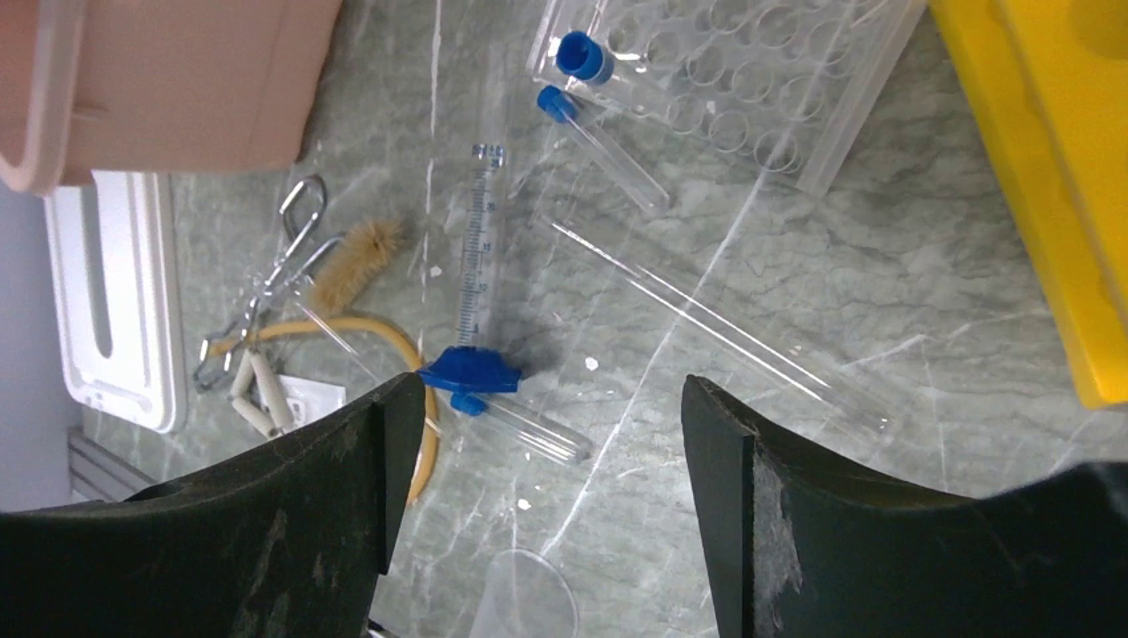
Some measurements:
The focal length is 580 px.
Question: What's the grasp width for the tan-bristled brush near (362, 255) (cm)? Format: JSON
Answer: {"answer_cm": 2.6}

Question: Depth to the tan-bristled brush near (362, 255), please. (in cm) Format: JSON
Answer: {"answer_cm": 33.0}

